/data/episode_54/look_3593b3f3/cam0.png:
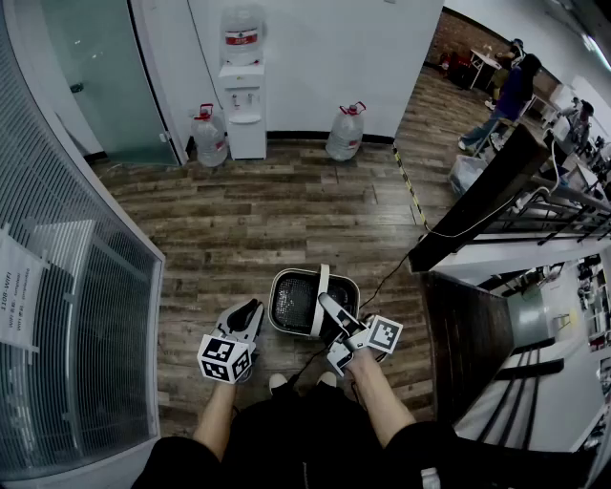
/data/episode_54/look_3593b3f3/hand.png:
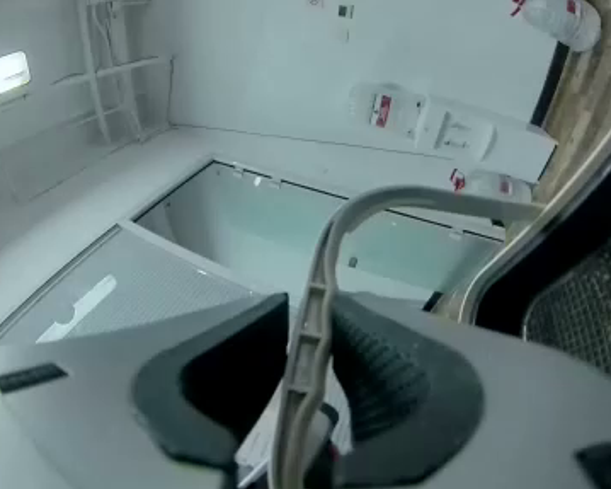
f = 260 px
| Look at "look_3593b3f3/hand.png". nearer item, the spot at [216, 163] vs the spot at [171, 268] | the spot at [171, 268] |
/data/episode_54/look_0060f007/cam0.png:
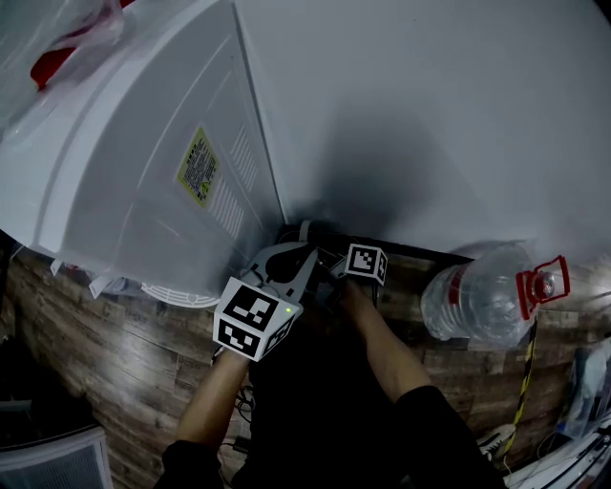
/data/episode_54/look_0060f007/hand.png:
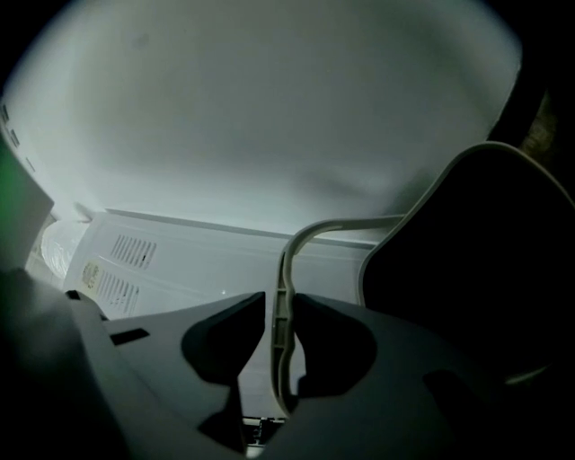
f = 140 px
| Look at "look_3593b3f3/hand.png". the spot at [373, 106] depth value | 4.1 feet |
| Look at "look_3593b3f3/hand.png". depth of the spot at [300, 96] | 5.1 feet |
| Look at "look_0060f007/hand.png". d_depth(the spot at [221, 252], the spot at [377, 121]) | 0.3 feet |
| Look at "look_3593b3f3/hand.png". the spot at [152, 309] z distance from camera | 3.4 feet |
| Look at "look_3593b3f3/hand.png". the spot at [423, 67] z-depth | 3.8 feet |
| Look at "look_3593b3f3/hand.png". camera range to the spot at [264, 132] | 6.2 feet |
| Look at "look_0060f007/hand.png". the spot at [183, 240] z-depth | 0.7 feet |
